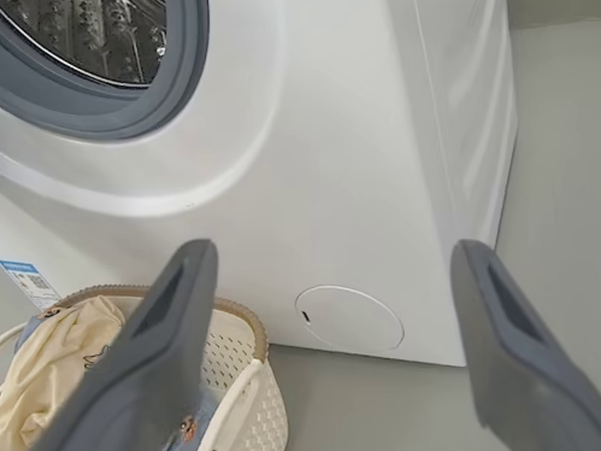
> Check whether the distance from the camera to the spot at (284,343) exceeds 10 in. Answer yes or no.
Yes.
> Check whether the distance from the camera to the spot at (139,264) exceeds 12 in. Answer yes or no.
Yes.
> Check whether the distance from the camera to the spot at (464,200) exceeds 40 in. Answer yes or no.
No.
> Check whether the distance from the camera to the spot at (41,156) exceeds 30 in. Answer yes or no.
No.
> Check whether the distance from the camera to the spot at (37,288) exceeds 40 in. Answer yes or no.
No.
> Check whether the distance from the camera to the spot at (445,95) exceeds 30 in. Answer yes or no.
No.
